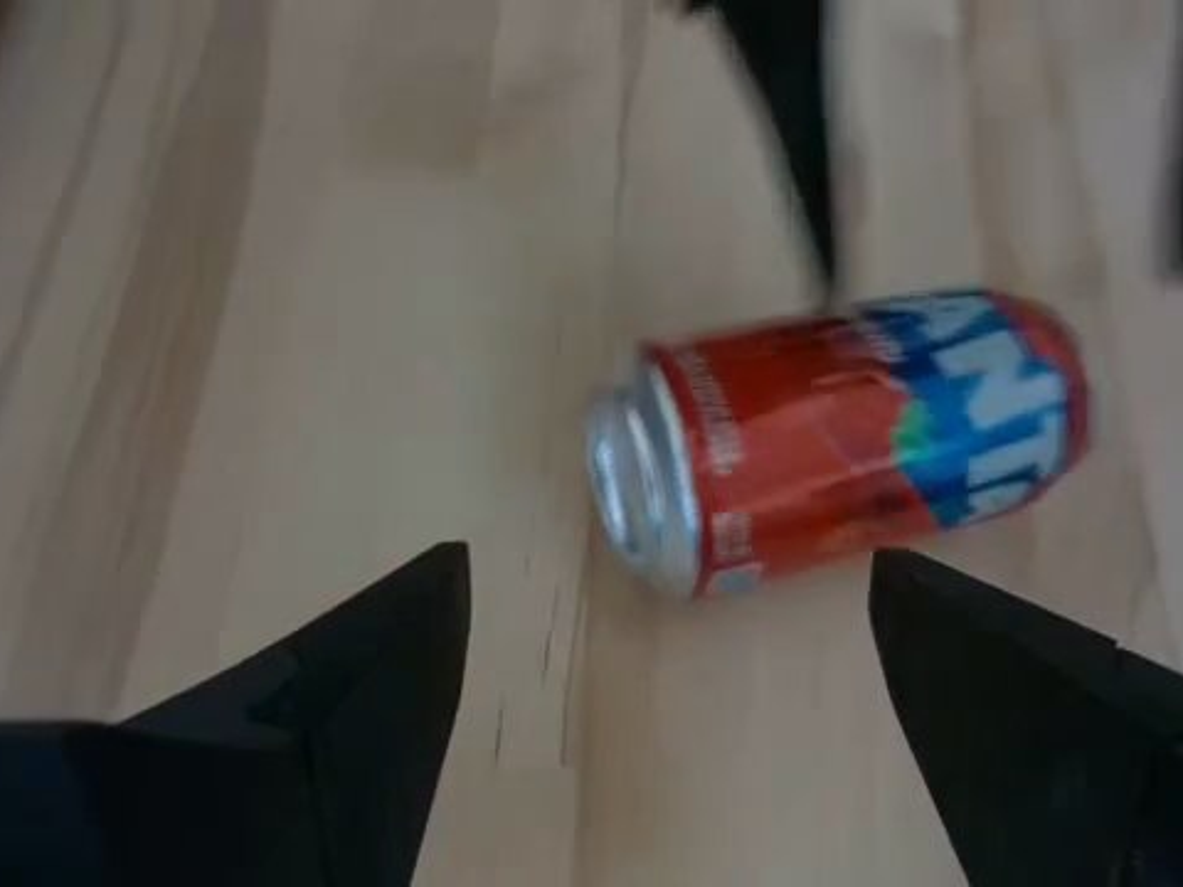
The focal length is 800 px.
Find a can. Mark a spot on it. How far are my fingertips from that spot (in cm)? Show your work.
Where the fingertips would meet: pixel (693, 591), depth ~ 11.0 cm
Can: pixel (861, 444), depth ~ 16.8 cm
Ahead = object depth - fingertip depth = 16.8 - 11.0 = 5.8 cm
Right of the fingertips ~ 4.1 cm
Down from the fingertips ~ -2.1 cm
Distance = sqrt(ahead**2 + right**2 + down**2) = sqrt(5.8**2 + 4.1**2 + (-2.1)**2) = 7.4 cm
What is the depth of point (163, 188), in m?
0.236
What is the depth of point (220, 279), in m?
0.230
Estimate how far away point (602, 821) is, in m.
0.200
